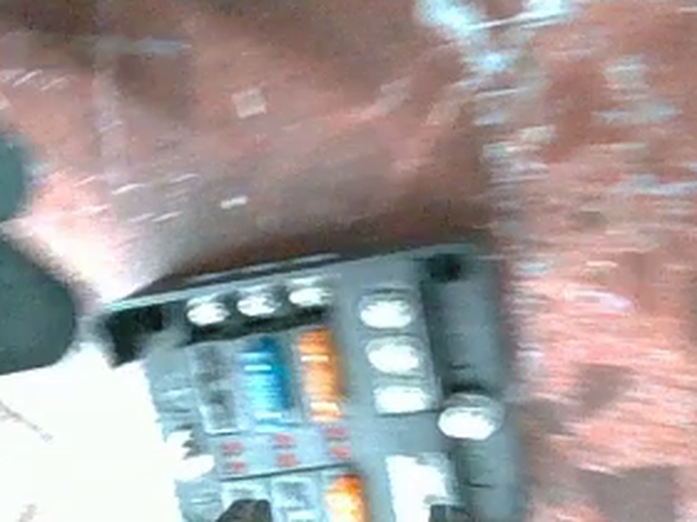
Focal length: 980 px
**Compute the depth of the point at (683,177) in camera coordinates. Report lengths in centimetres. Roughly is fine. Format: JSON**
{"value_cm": 23}

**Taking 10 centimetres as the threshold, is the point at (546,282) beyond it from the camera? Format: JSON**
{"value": true}

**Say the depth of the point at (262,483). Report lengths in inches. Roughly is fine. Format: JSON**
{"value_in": 9}

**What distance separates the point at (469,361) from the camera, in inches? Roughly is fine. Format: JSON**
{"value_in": 9}

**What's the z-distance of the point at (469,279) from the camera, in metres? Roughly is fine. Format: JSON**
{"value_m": 0.22}

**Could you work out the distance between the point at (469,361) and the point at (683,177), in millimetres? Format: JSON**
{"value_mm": 65}

